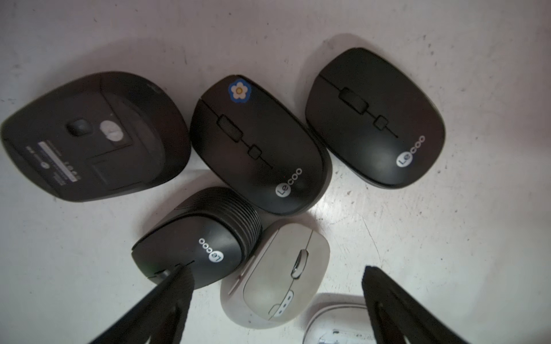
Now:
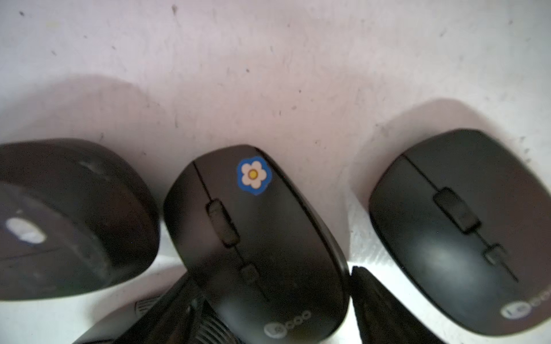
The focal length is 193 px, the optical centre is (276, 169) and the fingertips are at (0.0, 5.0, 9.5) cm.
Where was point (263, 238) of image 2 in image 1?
[257, 128]
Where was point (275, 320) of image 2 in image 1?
[281, 181]
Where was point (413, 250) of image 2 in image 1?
[335, 135]
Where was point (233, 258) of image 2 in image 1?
[241, 147]
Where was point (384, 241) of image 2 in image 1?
[319, 135]
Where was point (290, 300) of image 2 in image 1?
[286, 164]
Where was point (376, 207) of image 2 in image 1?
[309, 115]
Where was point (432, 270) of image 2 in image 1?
[349, 147]
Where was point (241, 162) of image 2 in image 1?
[230, 85]
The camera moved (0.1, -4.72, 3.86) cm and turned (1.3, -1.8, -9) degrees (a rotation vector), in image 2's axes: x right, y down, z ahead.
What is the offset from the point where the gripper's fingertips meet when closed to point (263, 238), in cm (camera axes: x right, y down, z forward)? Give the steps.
In image 1: (257, 128)
Lens distortion: small
With the camera's turn undone = (257, 128) rotated by (-1.3, 1.8, 9) degrees = (269, 131)
Parallax in y = 131 - 238 = -107 px
Pixels from centre = 131 - 169 = -38 px
Depth = (focal length · move down - pixels from centre · move ahead) / parallax = (193 · (-4.72) - (-38) · 3.86) / (-107) = (-910.96 - (-146.68)) / (-107) = -764.28 / (-107) = 7.1 cm
Right of the camera ≈ -0.5 cm
Down from the camera ≈ 2.4 cm
From the fingertips = (right, down, depth) - fingertips = (-0.5, 2.4, 7.1) - (0.0, 5.0, 9.5) = (-0.5, -2.6, -2.4) cm
Between the fingers? no
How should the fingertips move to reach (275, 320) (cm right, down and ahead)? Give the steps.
In image 1: (281, 181)
Lens distortion: small
With the camera's turn undone = (281, 181) rotated by (-1.3, 1.8, 9) degrees = (285, 187)
Parallax in y = 187 - 320 = -133 px
Pixels from centre = 187 - 169 = 18 px
Depth = (focal length · move down - pixels from centre · move ahead) / parallax = (193 · (-4.72) - 18 · 3.86) / (-133) = (-910.96 - 69.48) / (-133) = -980.44 / (-133) = 7.4 cm
Right of the camera ≈ 0.0 cm
Down from the camera ≈ 5.4 cm
From the fingertips = (right, down, depth) - fingertips = (0.0, 5.4, 7.4) - (0.0, 5.0, 9.5) = (0.0, 0.4, -2.1) cm
Between the fingers? yes
